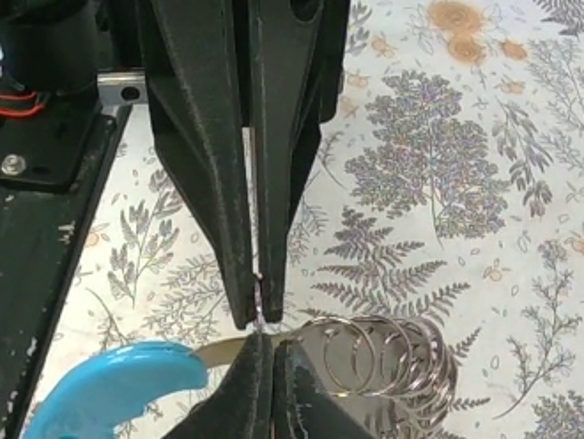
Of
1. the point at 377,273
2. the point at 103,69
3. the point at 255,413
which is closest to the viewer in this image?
the point at 255,413

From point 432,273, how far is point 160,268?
0.158 m

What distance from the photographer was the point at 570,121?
1.648 ft

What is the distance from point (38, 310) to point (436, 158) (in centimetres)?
26.8

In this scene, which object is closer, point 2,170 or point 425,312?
point 425,312

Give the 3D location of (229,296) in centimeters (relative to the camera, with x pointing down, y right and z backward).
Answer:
(2.0, -1.6, -17.6)

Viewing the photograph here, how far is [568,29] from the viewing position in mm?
573

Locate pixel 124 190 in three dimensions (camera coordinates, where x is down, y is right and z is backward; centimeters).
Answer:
(-1.8, -10.3, -42.5)

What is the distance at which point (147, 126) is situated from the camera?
1.514 ft

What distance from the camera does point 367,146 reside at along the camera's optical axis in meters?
0.467

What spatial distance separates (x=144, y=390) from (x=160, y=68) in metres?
0.089

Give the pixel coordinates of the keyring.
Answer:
(388, 356)

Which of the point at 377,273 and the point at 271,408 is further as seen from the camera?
the point at 377,273

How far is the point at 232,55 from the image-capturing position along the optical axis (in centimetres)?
16.9

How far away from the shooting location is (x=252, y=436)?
89 mm

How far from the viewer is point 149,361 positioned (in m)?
0.177

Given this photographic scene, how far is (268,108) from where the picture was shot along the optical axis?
0.557ft

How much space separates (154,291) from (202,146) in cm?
22.4
